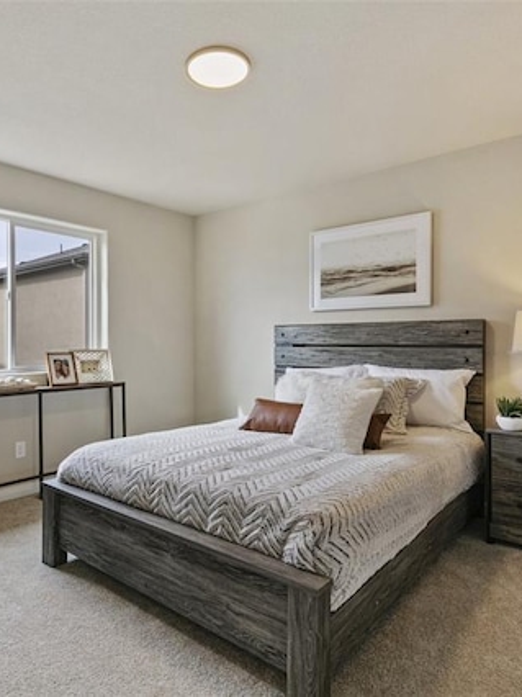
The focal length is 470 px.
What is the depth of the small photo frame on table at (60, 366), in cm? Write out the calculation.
Endpoints: (62, 351), (62, 386)
True size ≈ 27.4 cm
Apparent size = 386 − 351 = 35 px
Depth = focal length × true size ÷ apparent size = 470 × 27.4 ÷ 35 = 367.9 cm
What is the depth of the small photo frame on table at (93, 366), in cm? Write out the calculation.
Endpoints: (74, 366), (112, 366)
True size ≈ 31.7 cm
Apparent size = 112 − 74 = 38 px
Depth = focal length × true size ÷ apparent size = 470 × 31.7 ÷ 38 = 392.1 cm
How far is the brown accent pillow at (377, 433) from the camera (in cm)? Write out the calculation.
Endpoints: (382, 413), (370, 450)
True size ≈ 21.1 cm
Apparent size = √((382 − 370)² + (450 − 413)²) = 39 px
Depth = focal length × true size ÷ apparent size = 470 × 21.1 ÷ 39 = 254.3 cm
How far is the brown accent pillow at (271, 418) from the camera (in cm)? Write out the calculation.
Endpoints: (240, 428), (301, 404)
True size ≈ 41.2 cm
Apparent size = √((301 − 240)² + (428 − 404)²) = 66 px
Depth = focal length × true size ÷ apparent size = 470 × 41.2 ÷ 66 = 293.4 cm
